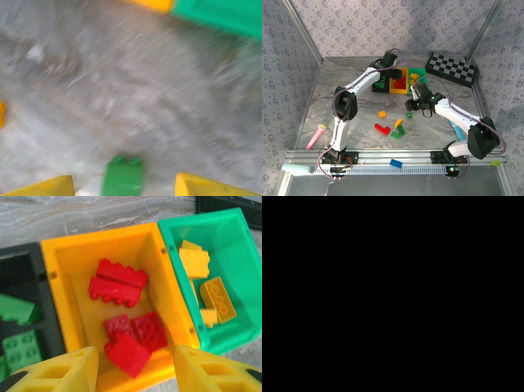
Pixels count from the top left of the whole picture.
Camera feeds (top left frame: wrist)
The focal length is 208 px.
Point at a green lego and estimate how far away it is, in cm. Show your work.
Position in the image: (122, 181)
Opposite edges: (102, 176), (142, 182)
Size in the image = sqrt((142 - 102)^2 + (182 - 176)^2) = 40 px
True size ≈ 3.4 cm
Depth = focal length * true size / size in the image = 208 * 3.4 / 40 = 17.7 cm
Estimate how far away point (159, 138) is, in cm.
19.4
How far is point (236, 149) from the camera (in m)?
0.179
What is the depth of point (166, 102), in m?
0.195
